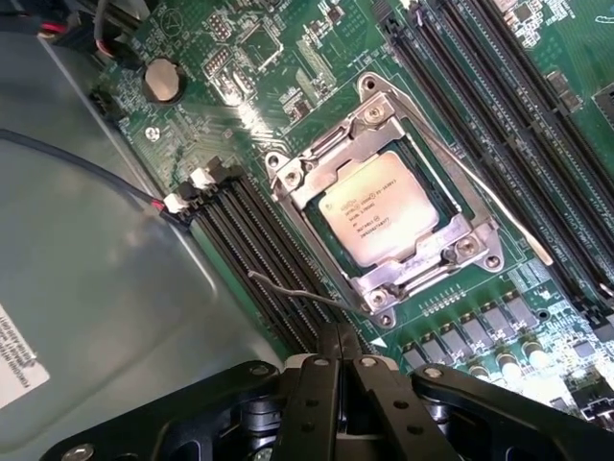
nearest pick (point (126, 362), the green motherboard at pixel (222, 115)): Point (126, 362).
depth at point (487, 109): 150 millimeters.
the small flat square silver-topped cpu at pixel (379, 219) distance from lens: 167 millimeters.
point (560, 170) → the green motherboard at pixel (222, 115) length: 151 millimeters.
